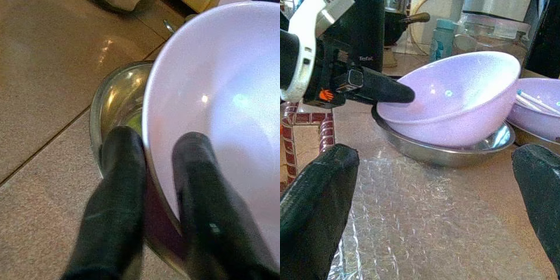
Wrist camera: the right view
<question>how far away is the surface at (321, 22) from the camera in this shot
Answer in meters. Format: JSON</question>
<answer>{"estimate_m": 0.195}</answer>
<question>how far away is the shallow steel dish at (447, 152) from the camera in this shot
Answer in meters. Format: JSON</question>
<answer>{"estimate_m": 0.208}</answer>
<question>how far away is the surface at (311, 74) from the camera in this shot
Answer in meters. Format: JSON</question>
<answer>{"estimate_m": 0.191}</answer>
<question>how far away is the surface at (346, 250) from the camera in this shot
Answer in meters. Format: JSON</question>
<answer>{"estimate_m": 0.146}</answer>
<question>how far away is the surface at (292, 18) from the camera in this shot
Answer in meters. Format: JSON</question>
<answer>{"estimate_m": 0.211}</answer>
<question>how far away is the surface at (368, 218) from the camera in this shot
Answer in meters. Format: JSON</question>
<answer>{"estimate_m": 0.171}</answer>
